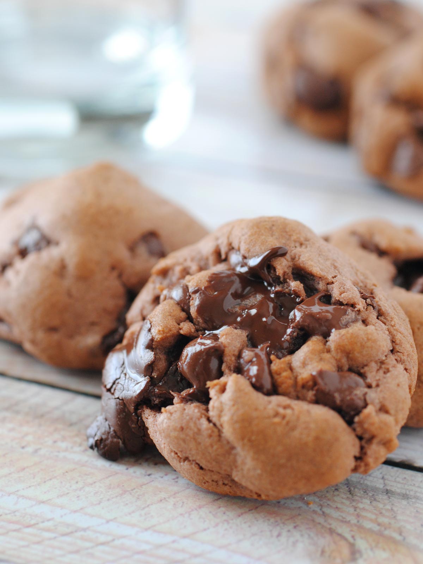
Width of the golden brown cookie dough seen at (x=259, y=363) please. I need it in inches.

Approx. 2.4 in.

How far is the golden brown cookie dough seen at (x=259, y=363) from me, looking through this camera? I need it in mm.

Approx. 190 mm.

